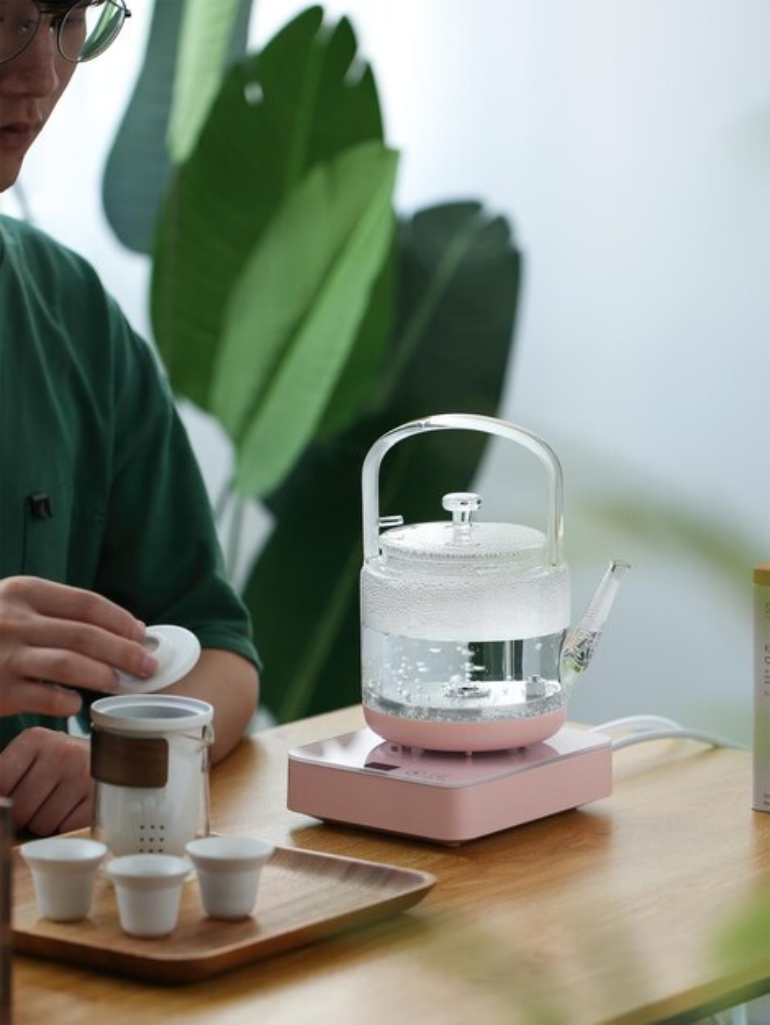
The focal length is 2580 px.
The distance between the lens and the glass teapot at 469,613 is 6 feet.
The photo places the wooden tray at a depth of 5 feet.
